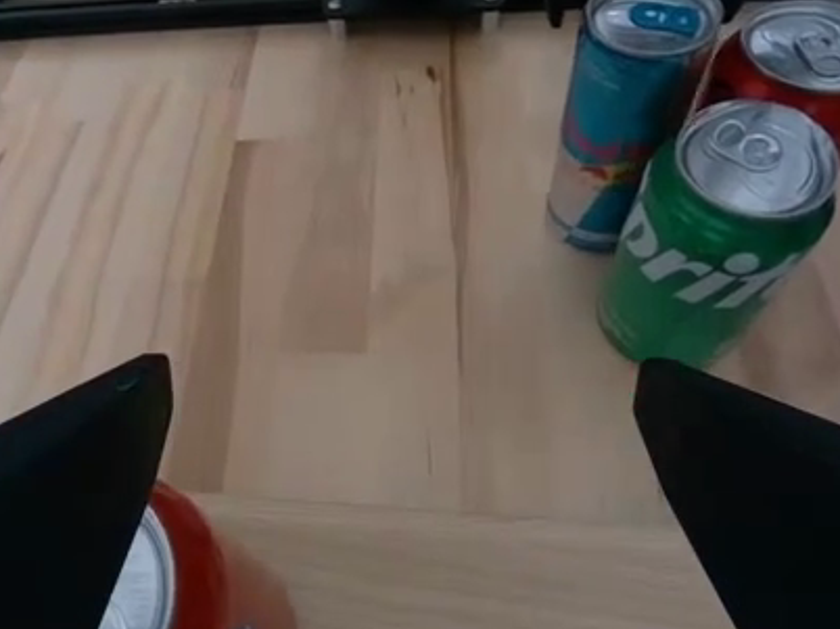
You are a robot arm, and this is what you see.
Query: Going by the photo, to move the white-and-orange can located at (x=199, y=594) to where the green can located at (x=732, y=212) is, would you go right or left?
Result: Right
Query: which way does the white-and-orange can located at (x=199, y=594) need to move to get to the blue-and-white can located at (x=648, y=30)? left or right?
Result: Right
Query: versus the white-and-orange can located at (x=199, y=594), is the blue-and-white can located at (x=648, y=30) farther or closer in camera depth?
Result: Farther
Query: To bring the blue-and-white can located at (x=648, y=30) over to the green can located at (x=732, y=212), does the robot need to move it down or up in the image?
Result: Down
